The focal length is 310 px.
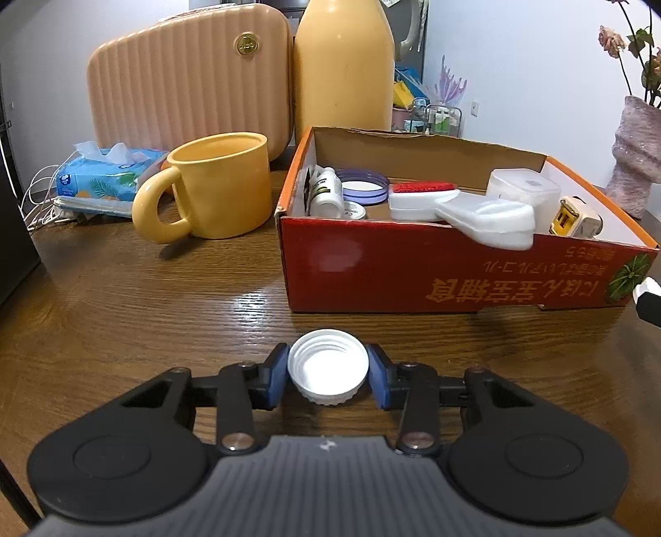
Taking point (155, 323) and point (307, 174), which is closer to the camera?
point (155, 323)

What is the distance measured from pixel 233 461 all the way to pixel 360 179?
33.5 cm

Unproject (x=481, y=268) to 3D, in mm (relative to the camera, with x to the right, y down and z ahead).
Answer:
(91, -4, 169)

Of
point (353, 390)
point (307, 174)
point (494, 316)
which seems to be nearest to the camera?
point (353, 390)

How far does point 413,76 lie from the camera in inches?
82.01

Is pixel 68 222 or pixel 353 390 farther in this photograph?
pixel 68 222

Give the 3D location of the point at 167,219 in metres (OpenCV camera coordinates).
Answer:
(-0.173, -0.060, 0.295)

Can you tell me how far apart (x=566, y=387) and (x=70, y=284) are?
40.8 centimetres

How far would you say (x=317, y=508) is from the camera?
0.041 metres

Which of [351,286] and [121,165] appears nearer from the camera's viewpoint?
[351,286]

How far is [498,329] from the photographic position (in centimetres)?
18.7

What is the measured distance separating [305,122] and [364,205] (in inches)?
6.10

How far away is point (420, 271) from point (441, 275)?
0.014 m

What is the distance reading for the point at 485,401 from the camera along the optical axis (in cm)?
7.4

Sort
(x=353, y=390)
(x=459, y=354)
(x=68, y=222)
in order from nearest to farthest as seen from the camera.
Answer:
(x=353, y=390)
(x=459, y=354)
(x=68, y=222)

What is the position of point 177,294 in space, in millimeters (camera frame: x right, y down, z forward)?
(-113, 14, 211)

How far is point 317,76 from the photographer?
32.6 centimetres

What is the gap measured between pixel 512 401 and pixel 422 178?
33.4 centimetres

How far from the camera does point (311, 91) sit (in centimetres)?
34.1

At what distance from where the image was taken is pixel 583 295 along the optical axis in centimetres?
18.5

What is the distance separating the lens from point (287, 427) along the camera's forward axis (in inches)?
5.44

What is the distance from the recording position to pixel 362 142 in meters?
0.336

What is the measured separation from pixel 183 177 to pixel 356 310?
17.7 centimetres
